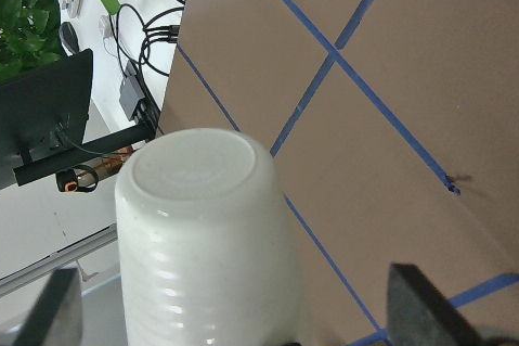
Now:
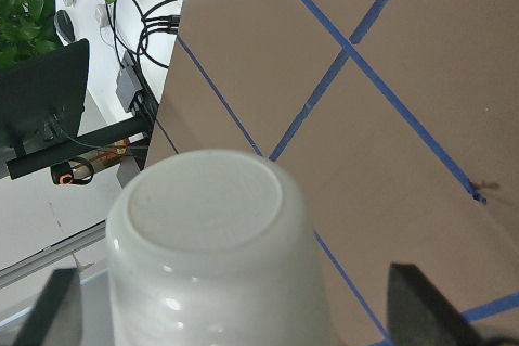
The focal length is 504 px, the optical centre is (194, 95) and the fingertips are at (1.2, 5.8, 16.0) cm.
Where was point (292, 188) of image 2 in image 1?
[263, 154]
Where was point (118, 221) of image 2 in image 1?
[125, 181]
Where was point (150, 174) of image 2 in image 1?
[149, 147]
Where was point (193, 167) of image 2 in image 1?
[184, 141]
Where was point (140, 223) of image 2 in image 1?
[142, 182]
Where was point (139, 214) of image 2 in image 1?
[141, 176]
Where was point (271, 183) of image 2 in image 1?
[247, 151]
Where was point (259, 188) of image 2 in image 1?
[237, 154]
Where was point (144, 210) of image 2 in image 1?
[145, 173]
